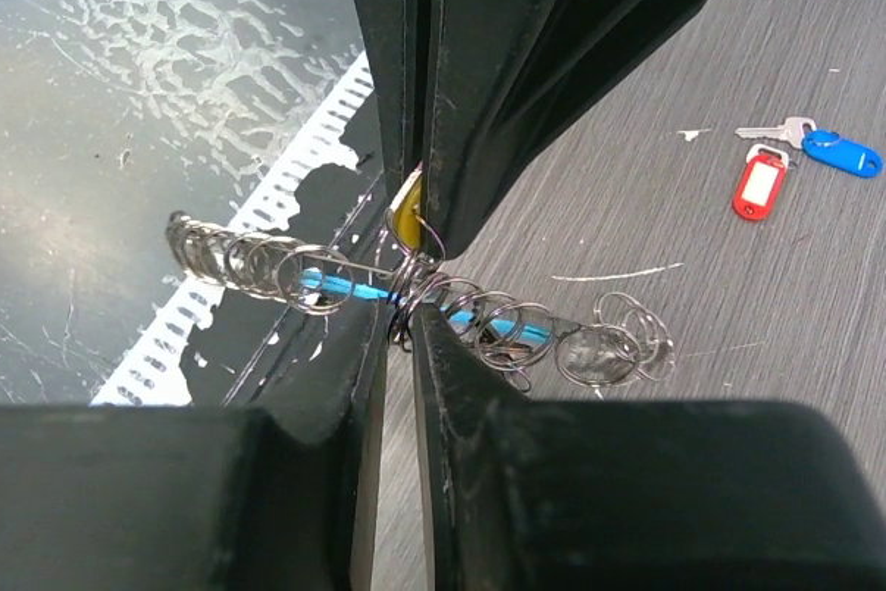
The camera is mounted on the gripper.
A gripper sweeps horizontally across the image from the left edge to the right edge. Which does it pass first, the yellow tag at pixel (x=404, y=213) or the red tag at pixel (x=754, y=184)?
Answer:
The yellow tag.
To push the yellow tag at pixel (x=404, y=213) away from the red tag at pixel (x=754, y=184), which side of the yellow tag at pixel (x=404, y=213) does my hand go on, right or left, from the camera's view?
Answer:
Right.
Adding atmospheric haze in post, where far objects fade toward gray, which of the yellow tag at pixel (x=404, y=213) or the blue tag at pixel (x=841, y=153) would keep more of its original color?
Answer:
The yellow tag.
